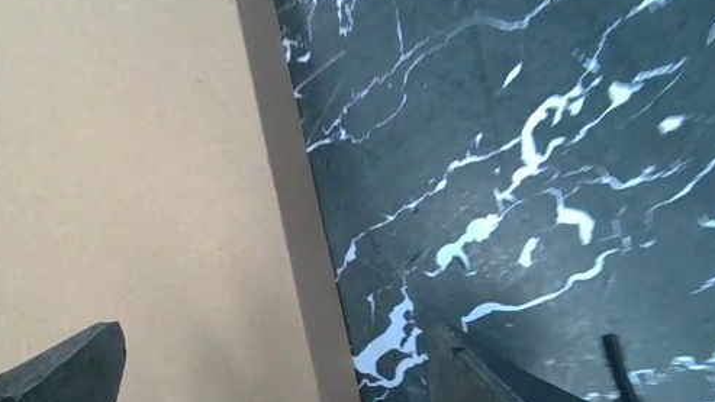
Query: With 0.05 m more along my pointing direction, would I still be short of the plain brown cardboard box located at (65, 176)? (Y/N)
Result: Y.
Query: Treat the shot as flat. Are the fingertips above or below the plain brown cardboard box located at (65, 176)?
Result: Below.
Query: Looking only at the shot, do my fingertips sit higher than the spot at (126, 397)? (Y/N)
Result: Y.
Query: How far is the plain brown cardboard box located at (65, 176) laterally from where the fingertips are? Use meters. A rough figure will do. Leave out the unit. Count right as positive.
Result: -0.08
